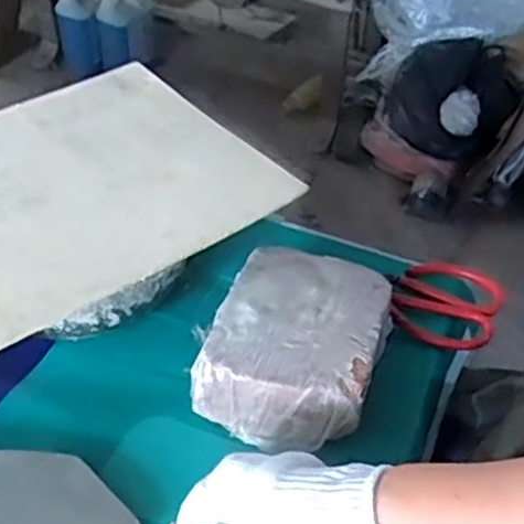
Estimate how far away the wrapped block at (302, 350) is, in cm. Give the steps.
Endpoints: (329, 256), (262, 451)
Actual size: about 14.8 cm
Apparent size = sqrt((329 - 262)^2 + (451 - 256)^2) = 206 px
Focal length: about 750 px
Depth = focal length * actual size / apparent size = 750 * 14.8 / 206 = 53.9 cm
